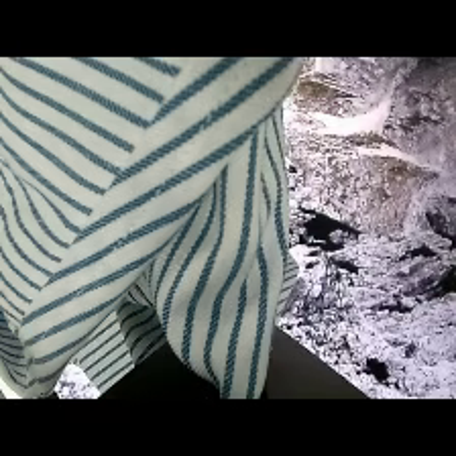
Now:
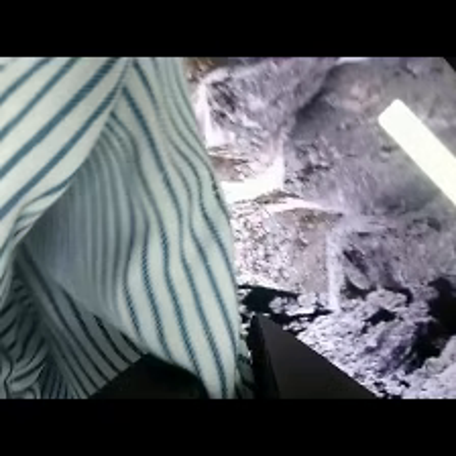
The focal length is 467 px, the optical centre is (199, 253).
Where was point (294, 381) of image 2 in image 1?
on the gripper
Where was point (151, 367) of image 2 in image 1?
on the gripper
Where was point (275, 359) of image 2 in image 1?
on the gripper
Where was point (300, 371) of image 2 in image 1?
on the gripper
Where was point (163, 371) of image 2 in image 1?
on the gripper
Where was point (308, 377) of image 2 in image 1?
on the gripper
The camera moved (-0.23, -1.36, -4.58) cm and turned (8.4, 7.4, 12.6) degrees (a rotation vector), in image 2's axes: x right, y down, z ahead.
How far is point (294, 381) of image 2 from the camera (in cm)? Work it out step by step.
Match in image 1: it moves with the camera, so can't triangulate
Depth by eye ≈ 11.2 cm
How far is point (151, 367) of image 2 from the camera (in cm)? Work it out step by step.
Match in image 1: it moves with the camera, so can't triangulate
Depth by eye ≈ 11.7 cm
